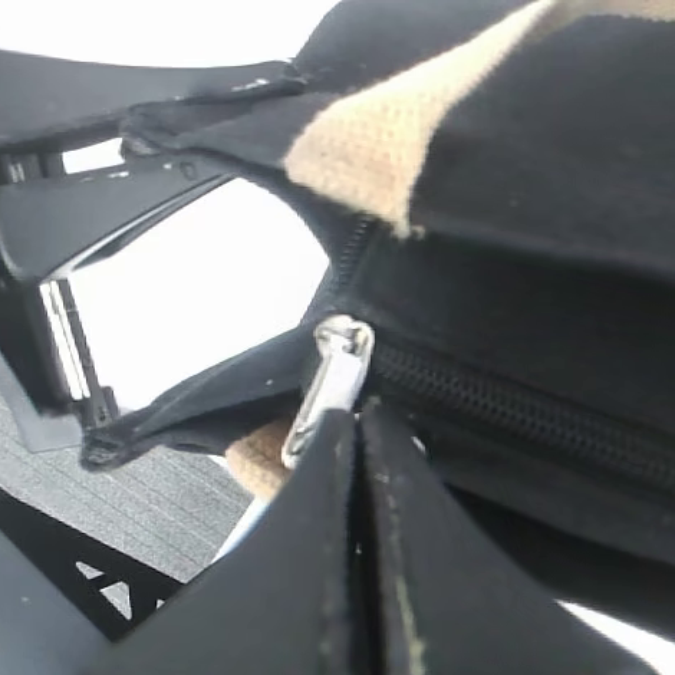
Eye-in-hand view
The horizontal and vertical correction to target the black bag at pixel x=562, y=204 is 4cm right and 4cm up.
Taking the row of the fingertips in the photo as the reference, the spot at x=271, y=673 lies below it.
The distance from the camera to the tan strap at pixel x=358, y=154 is 12cm.
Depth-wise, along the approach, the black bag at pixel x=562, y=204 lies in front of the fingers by 2cm.
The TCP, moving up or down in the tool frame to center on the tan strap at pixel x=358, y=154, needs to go 5cm up.
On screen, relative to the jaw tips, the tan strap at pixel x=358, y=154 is higher.
